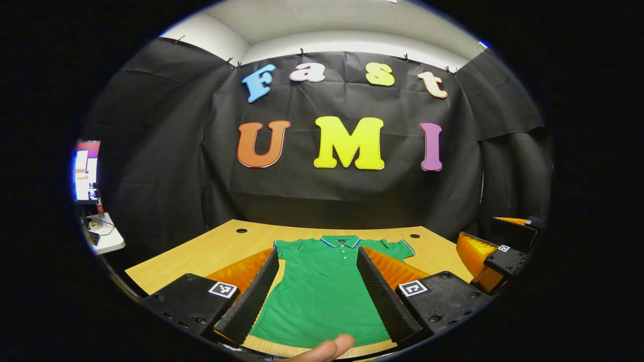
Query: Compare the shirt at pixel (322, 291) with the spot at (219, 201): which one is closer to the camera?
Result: The shirt at pixel (322, 291)
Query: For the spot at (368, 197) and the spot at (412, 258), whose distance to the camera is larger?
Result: The spot at (368, 197)
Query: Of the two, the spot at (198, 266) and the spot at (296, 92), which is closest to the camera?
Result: The spot at (198, 266)
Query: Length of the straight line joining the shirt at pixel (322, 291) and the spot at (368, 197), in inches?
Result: Around 21 inches
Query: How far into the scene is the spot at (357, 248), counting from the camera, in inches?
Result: Around 22 inches
